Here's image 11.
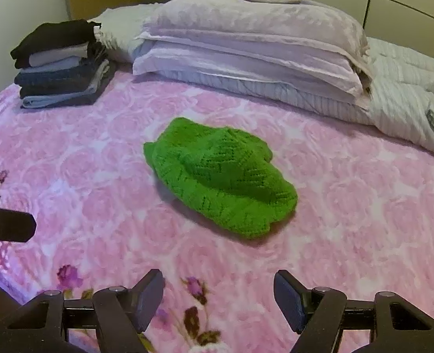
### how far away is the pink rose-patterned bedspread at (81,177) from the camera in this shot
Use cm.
Maybe 63.8 cm.

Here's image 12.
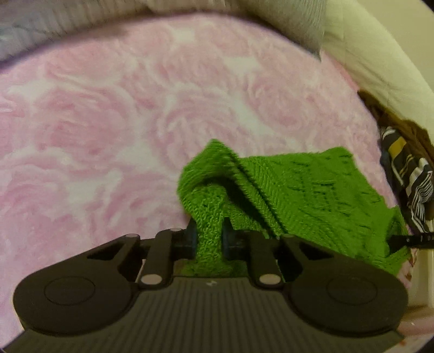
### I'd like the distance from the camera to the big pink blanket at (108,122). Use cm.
It's roughly 18.4 cm from the lens.

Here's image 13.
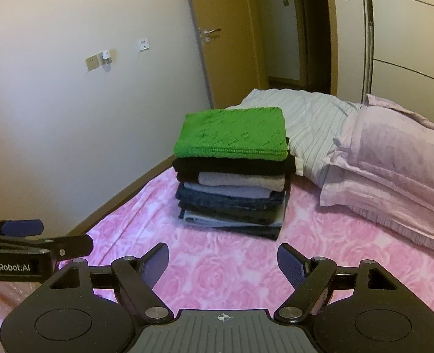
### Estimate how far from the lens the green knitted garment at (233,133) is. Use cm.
Close to 53.1 cm.

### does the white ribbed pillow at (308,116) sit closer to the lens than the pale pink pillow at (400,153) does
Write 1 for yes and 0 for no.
0

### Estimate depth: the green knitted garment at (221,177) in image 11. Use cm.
That's 54.2 cm.

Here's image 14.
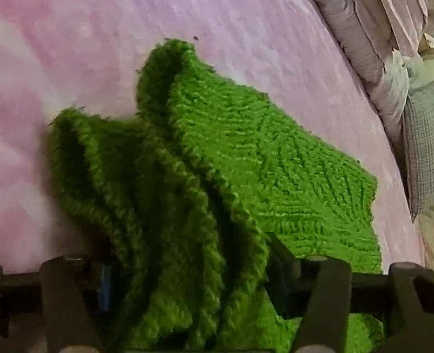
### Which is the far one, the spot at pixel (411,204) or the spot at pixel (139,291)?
It's the spot at pixel (411,204).

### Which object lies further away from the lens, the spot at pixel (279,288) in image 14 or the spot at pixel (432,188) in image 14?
The spot at pixel (432,188) in image 14 is the more distant one.

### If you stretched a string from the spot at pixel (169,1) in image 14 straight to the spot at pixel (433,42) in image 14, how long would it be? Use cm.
It comes to 182.8 cm.

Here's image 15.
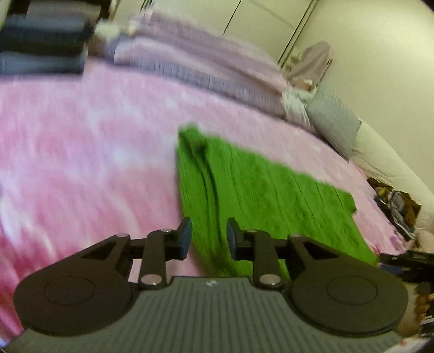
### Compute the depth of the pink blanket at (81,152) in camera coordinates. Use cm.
The camera is 22.7 cm from the pink blanket at (81,152).

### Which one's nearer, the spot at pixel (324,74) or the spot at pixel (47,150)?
The spot at pixel (47,150), it seems.

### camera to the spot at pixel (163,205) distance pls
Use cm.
22.5 cm, roughly.

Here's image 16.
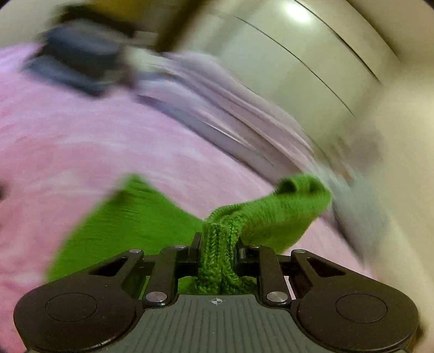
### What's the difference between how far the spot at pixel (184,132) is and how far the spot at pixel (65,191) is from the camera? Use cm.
Roughly 46.9 cm farther from the camera.

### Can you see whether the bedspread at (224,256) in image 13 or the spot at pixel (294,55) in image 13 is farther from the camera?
The spot at pixel (294,55) in image 13 is more distant.

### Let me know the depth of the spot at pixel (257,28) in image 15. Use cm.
That's 172.8 cm.

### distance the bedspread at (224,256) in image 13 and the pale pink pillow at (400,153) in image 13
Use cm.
I get 54.1 cm.

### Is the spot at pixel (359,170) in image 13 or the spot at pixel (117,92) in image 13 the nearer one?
The spot at pixel (359,170) in image 13 is in front.

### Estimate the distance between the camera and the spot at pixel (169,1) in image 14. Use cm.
Roughly 25.1 cm from the viewpoint.

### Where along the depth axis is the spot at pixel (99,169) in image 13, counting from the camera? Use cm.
The depth is 143.7 cm.

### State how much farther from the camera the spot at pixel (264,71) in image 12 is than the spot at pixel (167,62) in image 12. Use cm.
My estimate is 6.4 cm.

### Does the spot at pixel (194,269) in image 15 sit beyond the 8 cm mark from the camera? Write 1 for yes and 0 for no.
1

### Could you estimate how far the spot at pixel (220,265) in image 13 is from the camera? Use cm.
Somewhere near 54.3 cm.

